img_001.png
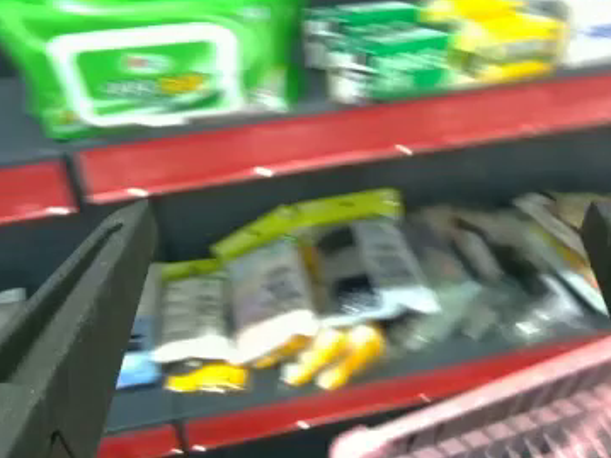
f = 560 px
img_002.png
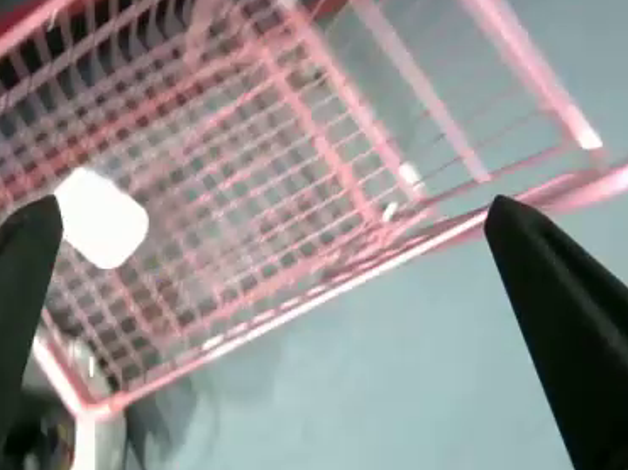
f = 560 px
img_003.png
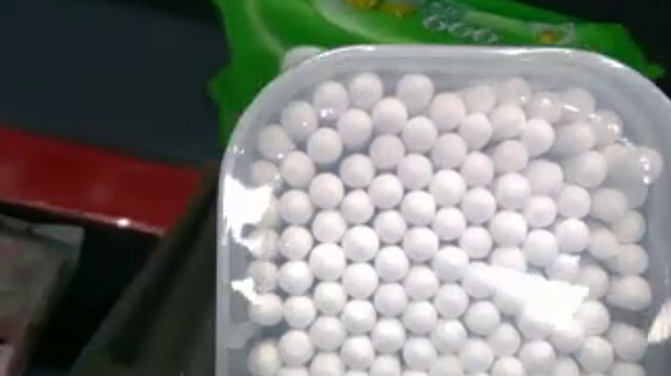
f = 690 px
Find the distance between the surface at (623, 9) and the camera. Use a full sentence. The surface at (623, 9) appears at a camera distance of 58.6 cm.
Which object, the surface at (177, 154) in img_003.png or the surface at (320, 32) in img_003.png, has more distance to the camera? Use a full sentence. Between the surface at (177, 154) in img_003.png and the surface at (320, 32) in img_003.png, the greater distance from the camera belongs to the surface at (177, 154) in img_003.png.
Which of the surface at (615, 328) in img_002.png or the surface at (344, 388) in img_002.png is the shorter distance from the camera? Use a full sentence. Between the surface at (615, 328) in img_002.png and the surface at (344, 388) in img_002.png, the lens is nearest to the surface at (615, 328) in img_002.png.
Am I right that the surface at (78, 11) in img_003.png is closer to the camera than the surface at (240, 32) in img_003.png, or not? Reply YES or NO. NO
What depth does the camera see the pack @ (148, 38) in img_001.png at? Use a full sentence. The z-distance from the camera to the pack @ (148, 38) in img_001.png is 36.8 cm.
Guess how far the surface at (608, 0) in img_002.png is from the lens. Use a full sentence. The surface at (608, 0) in img_002.png sits 136.5 cm from the camera.
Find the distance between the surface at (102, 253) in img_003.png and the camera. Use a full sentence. The depth of the surface at (102, 253) in img_003.png is 85.4 cm.
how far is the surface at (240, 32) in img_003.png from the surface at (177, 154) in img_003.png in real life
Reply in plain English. Straight-line distance, the surface at (177, 154) in img_003.png to the surface at (240, 32) in img_003.png: 8.7 cm.
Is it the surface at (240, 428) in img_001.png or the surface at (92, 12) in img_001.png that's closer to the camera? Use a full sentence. Between the surface at (240, 428) in img_001.png and the surface at (92, 12) in img_001.png, the one closer to the camera is the surface at (92, 12) in img_001.png.
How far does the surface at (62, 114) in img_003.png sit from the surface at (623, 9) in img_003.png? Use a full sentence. distance from the surface at (623, 9) in img_003.png to the surface at (62, 114) in img_003.png is roughly 45.9 cm
